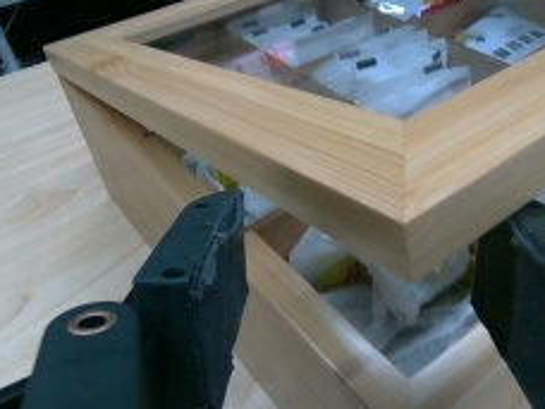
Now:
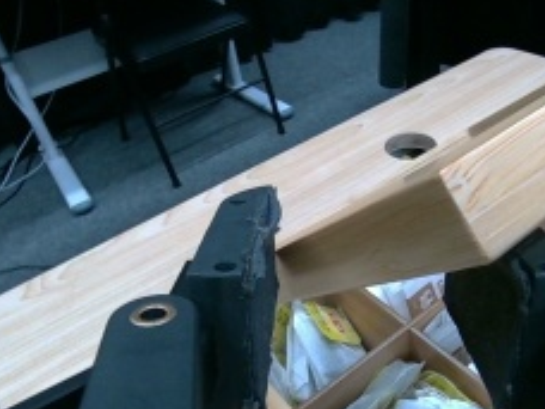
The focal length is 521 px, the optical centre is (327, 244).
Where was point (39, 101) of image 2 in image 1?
[1, 14]
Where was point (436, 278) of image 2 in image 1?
[338, 53]
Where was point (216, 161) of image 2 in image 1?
hidden
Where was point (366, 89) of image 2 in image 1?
hidden
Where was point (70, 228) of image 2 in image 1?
hidden
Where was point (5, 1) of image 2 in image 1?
out of view
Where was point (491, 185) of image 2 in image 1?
moved
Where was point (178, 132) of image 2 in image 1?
hidden
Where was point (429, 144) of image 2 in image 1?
hidden
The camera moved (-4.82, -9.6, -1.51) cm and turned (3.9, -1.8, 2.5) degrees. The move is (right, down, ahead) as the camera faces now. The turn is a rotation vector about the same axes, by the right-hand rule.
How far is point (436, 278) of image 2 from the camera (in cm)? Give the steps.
Same point in image 1: (338, 53)
Lens distortion: small
With the camera's turn undone = (338, 53) rotated by (-3.9, 1.8, -2.5) degrees = (347, 92)
Shift in y = 92 - 278 = -186 px
Pixels from centre = 92 - 244 = -152 px
Depth = (focal length · move down - pixels from centre · move ahead) / shift = (521 · (-9.6) - (-152) · (-1.51)) / (-186) = (-5001.6 - 229.52) / (-186) = -5231.12 / (-186) = 28.1 cm
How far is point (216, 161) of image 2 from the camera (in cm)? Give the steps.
Same point in image 1: hidden, so can't triangulate
Depth by eye ≈ 179.1 cm
